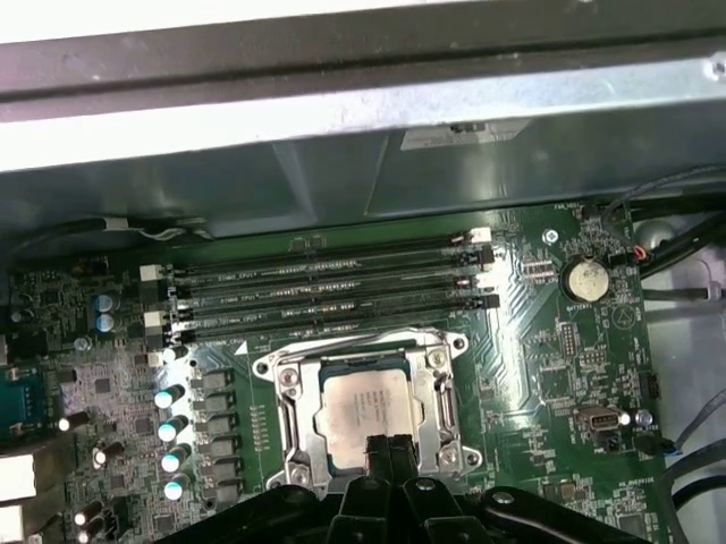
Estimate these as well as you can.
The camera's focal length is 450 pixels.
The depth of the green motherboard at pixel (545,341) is 22.2 centimetres.
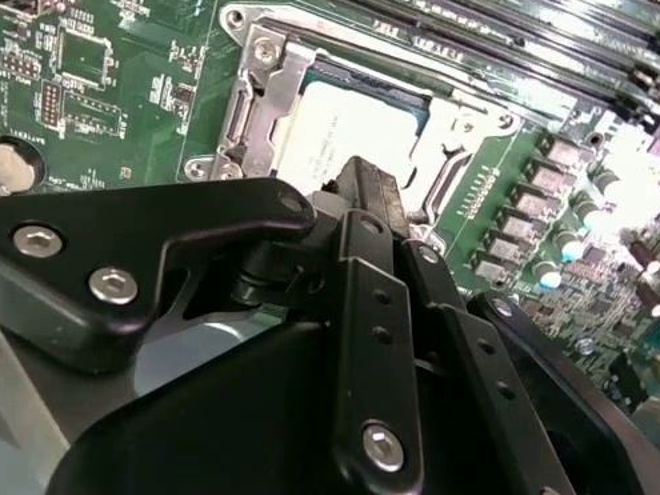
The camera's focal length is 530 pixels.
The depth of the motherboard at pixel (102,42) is 17.0 centimetres.
